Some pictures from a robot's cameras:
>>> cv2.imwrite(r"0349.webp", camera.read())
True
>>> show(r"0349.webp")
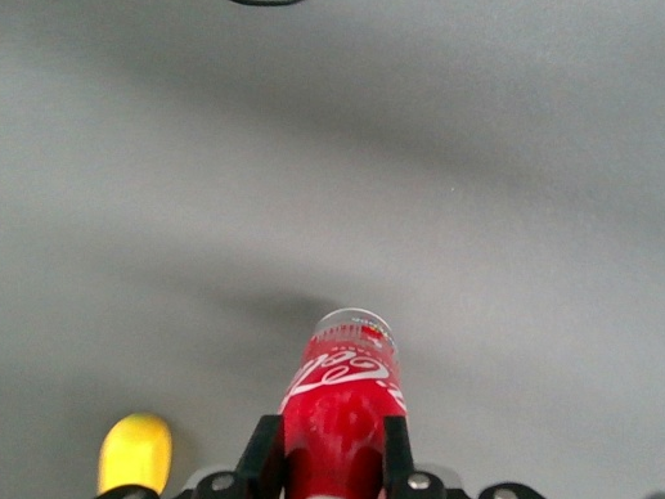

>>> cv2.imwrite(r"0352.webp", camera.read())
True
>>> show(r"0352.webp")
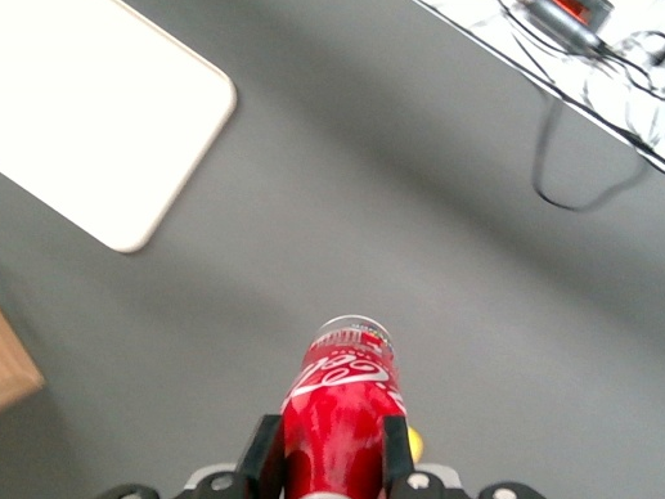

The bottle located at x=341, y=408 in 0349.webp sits 14.7 cm from the camera.
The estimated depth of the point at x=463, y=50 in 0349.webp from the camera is 37.9 cm.
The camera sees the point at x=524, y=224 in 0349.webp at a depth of 38.6 cm.
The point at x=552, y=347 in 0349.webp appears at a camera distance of 39.2 cm.
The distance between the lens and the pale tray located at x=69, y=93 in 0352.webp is 66.0 cm.
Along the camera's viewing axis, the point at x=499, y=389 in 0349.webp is 39.8 cm out.
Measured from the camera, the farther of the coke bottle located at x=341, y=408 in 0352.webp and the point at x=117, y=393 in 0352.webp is the point at x=117, y=393 in 0352.webp.
